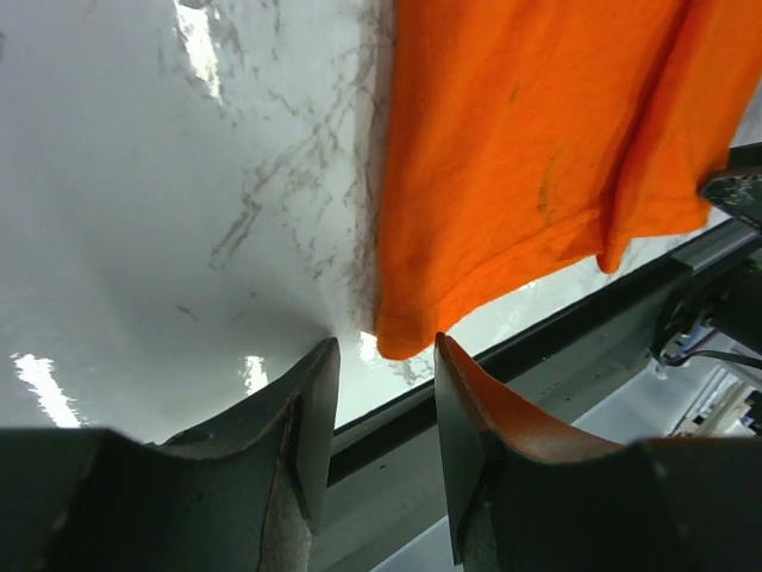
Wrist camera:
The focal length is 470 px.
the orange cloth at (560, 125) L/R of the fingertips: right
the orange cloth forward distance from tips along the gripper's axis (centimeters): 5.6
